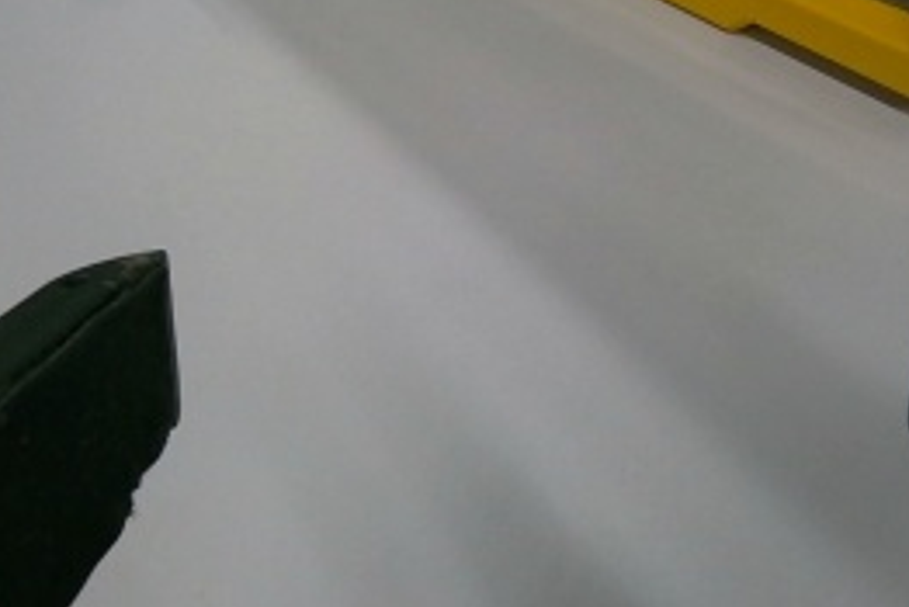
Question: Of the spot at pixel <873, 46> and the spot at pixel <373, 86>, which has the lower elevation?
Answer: spot at pixel <373, 86>

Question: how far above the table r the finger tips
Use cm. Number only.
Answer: 8.3

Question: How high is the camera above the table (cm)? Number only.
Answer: 17.3

